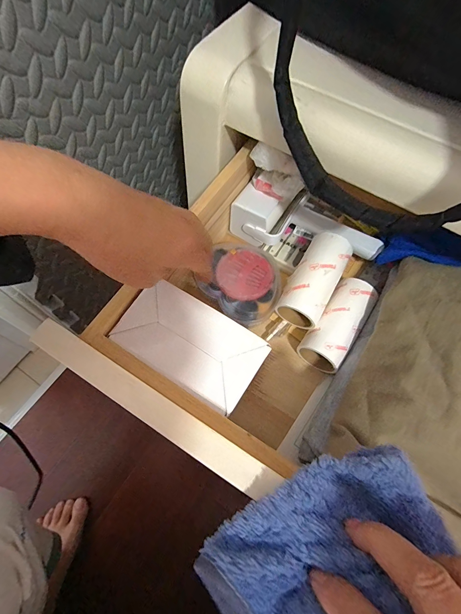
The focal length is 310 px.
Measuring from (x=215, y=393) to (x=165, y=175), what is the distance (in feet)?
1.313

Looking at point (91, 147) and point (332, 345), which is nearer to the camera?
point (332, 345)

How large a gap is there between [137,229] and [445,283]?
0.287 metres

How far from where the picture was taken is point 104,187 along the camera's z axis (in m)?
0.163

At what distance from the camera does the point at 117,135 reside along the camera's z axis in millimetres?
381

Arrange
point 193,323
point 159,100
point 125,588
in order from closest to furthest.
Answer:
point 193,323, point 159,100, point 125,588

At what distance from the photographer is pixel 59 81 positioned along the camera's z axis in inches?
11.38

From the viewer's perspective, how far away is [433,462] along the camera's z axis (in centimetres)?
22.7

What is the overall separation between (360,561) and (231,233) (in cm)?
35.2

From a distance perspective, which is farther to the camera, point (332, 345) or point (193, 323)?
point (332, 345)

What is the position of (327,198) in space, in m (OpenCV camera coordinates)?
(0.084, -0.095, 0.276)

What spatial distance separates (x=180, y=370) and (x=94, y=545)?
1.608 ft

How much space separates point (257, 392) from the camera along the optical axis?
0.331 meters

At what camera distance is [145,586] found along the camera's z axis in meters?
0.513

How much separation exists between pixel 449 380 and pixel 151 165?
0.456 m

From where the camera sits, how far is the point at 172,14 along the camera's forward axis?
1.198 feet

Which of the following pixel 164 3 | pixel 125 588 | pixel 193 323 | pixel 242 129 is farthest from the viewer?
pixel 125 588

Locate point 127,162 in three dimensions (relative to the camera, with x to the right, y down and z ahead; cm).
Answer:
(-14.1, -19.6, 42.0)

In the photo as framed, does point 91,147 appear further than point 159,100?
No

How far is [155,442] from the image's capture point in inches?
23.50

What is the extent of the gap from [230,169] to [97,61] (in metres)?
0.170

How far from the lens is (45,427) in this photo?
588mm

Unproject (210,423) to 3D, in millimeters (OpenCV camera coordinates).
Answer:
(-15, 87, 228)
